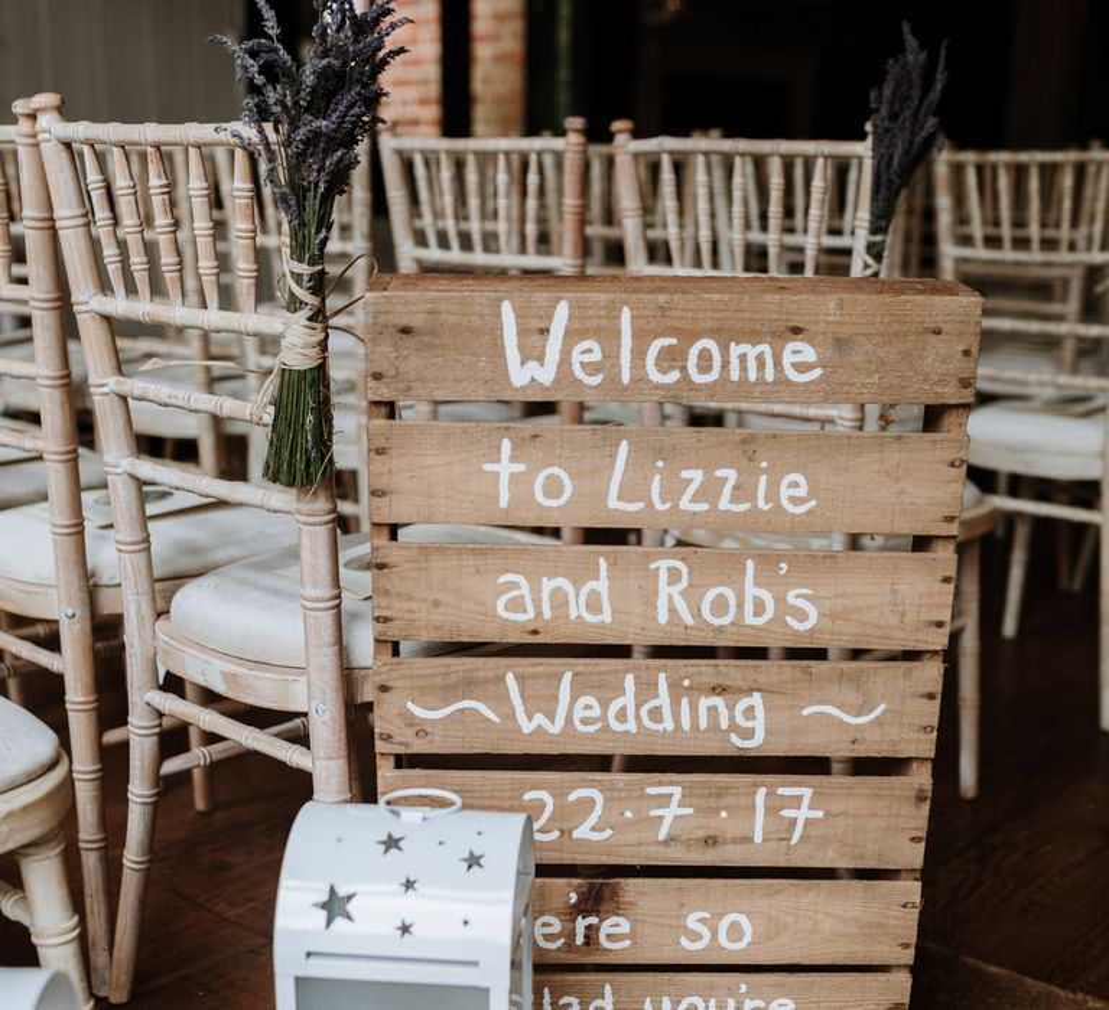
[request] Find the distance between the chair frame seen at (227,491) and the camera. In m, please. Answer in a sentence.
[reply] Looking through the camera, the chair frame seen at (227,491) is about 2.07 metres away.
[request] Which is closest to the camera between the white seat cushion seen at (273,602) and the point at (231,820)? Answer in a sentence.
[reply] Looking at the white seat cushion seen at (273,602) and the point at (231,820), what sits nearer the lens is the white seat cushion seen at (273,602).
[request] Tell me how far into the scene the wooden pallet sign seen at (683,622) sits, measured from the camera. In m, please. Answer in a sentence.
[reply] From where the picture was taken, the wooden pallet sign seen at (683,622) is about 1.92 metres away.
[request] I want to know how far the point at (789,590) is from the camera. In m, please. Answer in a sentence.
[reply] From where the picture was taken, the point at (789,590) is about 1.92 metres away.
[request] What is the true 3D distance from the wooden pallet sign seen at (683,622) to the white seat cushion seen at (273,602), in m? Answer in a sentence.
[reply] A string stretched from the wooden pallet sign seen at (683,622) to the white seat cushion seen at (273,602) would measure 0.48 metres.
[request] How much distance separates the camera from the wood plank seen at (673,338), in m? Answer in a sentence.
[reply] Seen from the camera, the wood plank seen at (673,338) lies at a depth of 1.86 metres.
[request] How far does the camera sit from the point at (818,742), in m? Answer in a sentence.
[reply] Measured from the camera, the point at (818,742) is 1.96 metres away.
